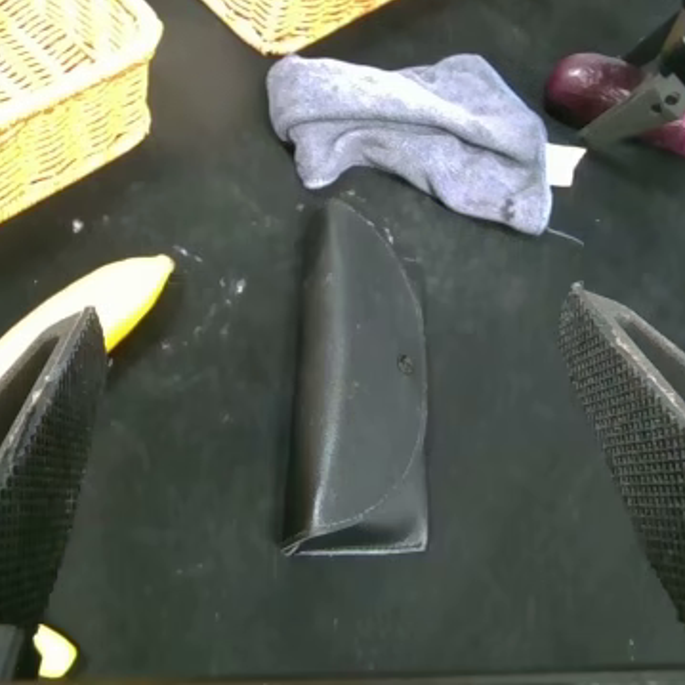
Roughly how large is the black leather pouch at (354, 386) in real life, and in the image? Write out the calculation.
Real size: about 17.0 cm
Endpoints: (354, 212), (354, 554)
Size in the image = 554 - 212 = 342 px
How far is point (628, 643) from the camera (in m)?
0.298
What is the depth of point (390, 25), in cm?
45.1
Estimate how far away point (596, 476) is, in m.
0.332
